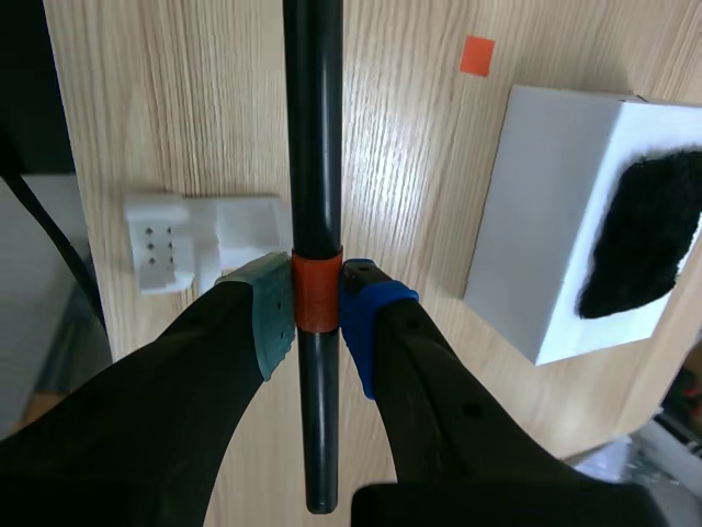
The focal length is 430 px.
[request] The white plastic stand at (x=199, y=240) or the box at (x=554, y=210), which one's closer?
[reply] white plastic stand
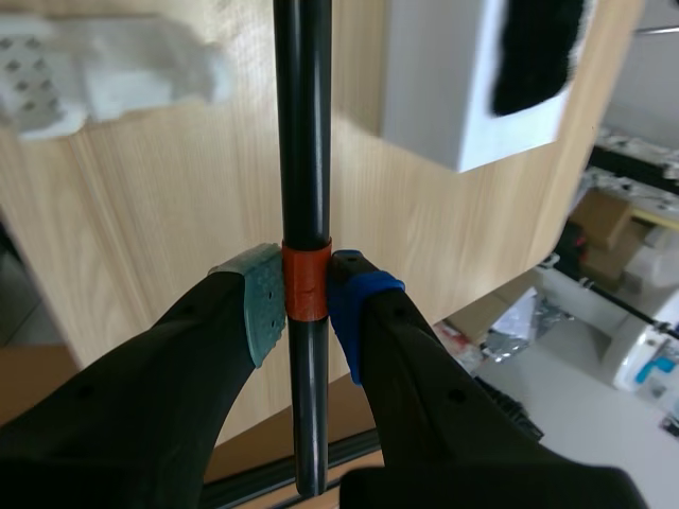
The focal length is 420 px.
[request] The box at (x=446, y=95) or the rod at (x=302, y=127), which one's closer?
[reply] rod
